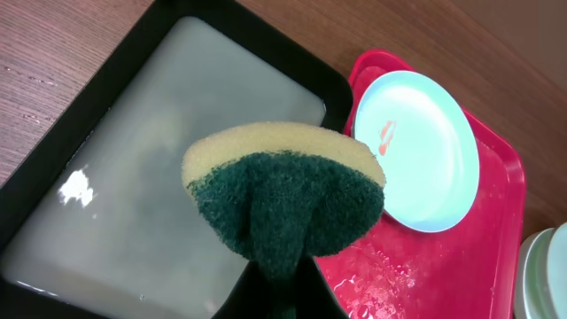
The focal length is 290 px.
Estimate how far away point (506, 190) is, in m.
0.386
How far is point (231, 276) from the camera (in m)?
0.236
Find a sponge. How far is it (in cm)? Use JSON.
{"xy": [284, 181], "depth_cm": 7.2}
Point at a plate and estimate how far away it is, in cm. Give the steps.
Location: (412, 127)
Edge pixels: (386, 73), (453, 226)
Apparent size = √((453 - 386)² + (226 - 73)²) = 167 px
Physical size ≈ 18.7 cm
Distance = focal length · physical size / apparent size = 290 · 18.7 / 167 = 32.5 cm
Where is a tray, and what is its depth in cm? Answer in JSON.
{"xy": [408, 274], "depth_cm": 30.0}
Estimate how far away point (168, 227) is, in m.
0.226
